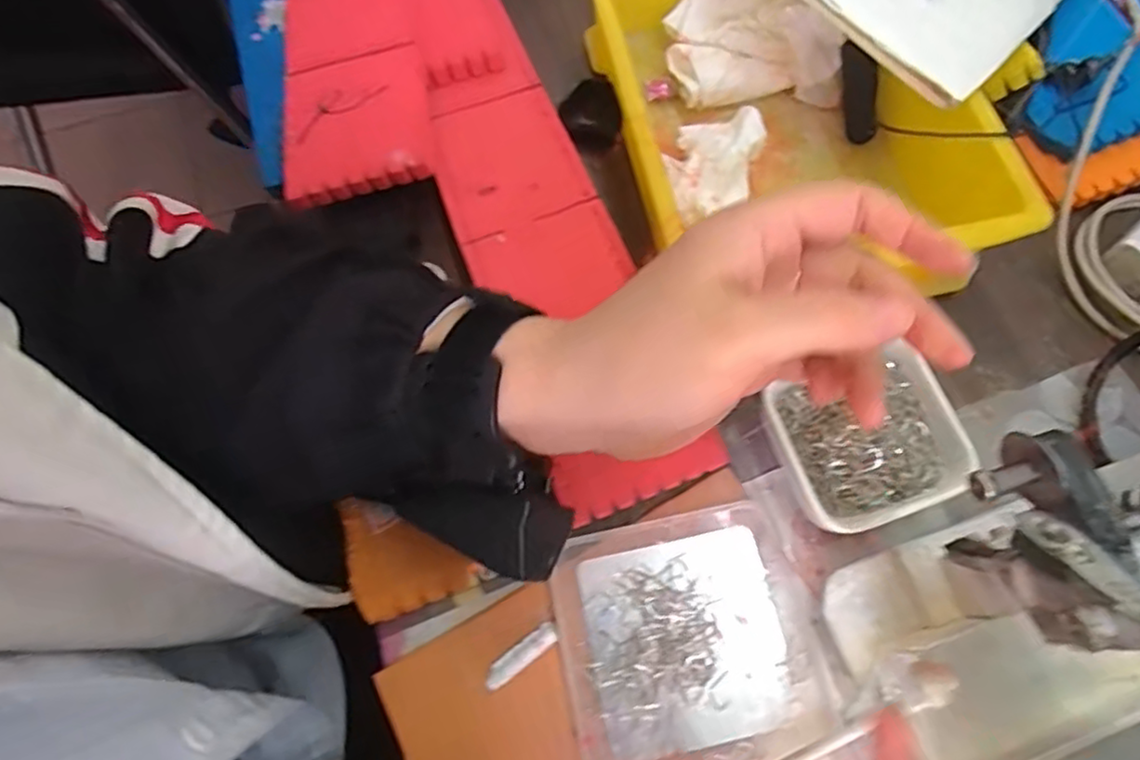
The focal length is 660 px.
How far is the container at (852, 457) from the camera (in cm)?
31.5
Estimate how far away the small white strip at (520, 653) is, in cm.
29.0
